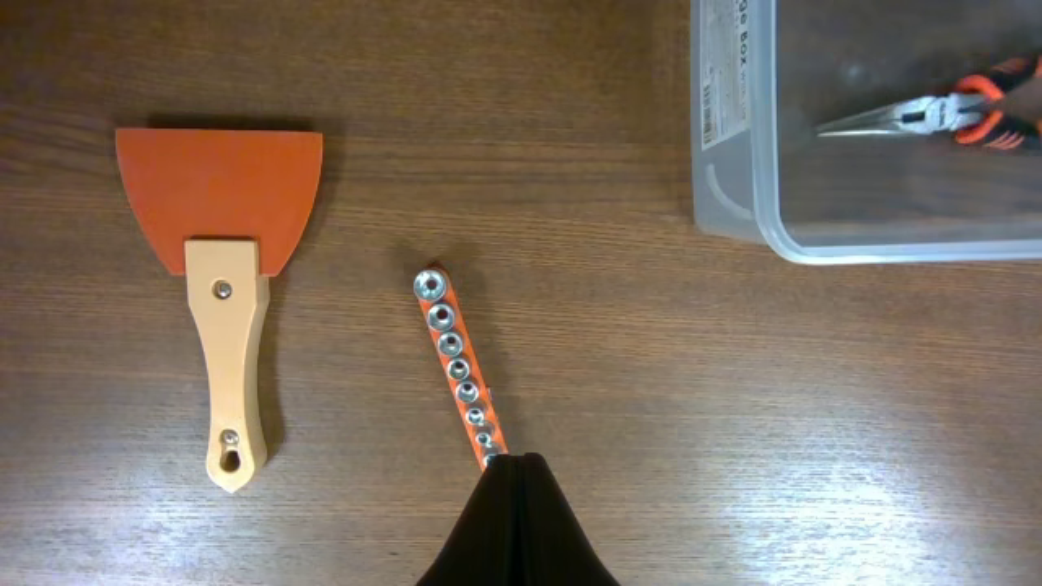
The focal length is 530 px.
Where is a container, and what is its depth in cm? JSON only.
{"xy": [870, 197], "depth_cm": 28.3}
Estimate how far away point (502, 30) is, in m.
0.266
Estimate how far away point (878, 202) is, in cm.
28.3
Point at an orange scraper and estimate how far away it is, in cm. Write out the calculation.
Location: (218, 184)
Edges: (212, 479), (219, 130)
Size in pixels = √((219 - 212)² + (479 - 130)²) = 349 px
Actual size ≈ 17.5 cm
Distance = focal length × actual size / size in pixels = 530 × 17.5 / 349 = 26.6 cm
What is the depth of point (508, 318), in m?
0.282
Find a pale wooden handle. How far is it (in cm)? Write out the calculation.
Location: (225, 282)
Edges: (224, 242), (244, 483)
Size in pixels = √((244 - 224)² + (483 - 242)²) = 242 px
Actual size ≈ 12.3 cm
Distance = focal length × actual size / size in pixels = 530 × 12.3 / 242 = 26.9 cm
